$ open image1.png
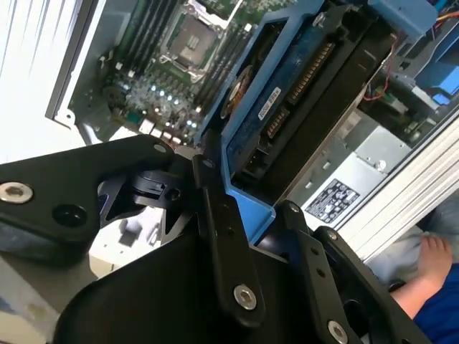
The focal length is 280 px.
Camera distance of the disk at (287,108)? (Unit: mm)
111 mm.
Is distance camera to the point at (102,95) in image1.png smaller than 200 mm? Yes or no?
No.
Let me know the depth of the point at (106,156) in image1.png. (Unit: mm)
85 mm.
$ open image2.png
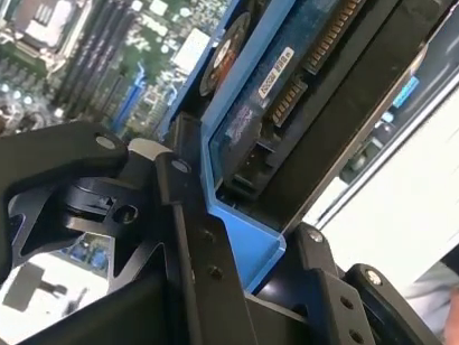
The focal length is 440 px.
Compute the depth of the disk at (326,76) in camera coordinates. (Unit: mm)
109 mm.
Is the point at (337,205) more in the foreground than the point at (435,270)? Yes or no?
Yes.
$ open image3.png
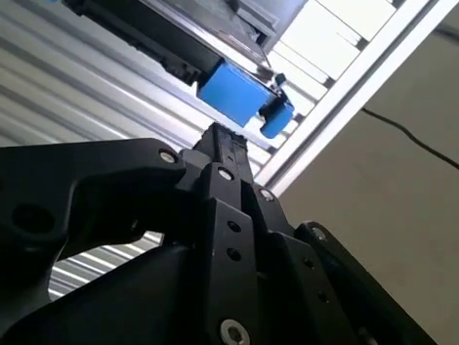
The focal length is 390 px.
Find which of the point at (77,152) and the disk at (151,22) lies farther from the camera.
The disk at (151,22).
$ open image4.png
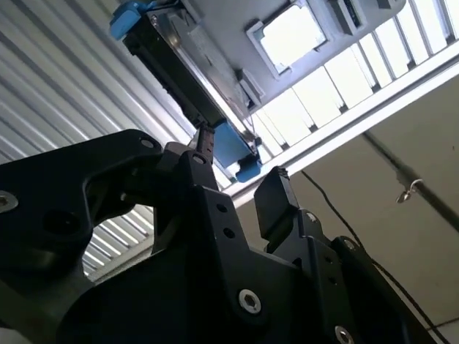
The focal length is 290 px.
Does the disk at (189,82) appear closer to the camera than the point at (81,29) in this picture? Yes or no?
Yes.
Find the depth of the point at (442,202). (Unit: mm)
460 mm.
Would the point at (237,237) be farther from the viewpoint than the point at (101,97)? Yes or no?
No.
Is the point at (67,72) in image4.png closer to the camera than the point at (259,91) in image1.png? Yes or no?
No.
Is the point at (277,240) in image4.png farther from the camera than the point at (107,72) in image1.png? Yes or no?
No.
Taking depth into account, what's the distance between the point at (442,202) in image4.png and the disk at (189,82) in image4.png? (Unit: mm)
484 mm.
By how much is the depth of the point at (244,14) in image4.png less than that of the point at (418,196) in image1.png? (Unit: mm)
122 mm.
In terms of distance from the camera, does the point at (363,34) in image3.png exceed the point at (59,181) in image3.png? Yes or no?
Yes.
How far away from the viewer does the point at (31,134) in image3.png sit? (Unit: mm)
345 mm.
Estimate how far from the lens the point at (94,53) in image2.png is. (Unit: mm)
458 mm.
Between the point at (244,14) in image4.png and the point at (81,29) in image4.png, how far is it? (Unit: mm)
160 mm.
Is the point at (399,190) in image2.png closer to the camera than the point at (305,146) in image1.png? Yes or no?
No.
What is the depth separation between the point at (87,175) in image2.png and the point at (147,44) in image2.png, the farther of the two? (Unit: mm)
364 mm.
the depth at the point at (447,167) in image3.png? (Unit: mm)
1360 mm.
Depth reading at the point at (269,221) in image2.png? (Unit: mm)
118 mm.
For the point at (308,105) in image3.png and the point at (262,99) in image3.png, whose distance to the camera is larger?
The point at (308,105) in image3.png.
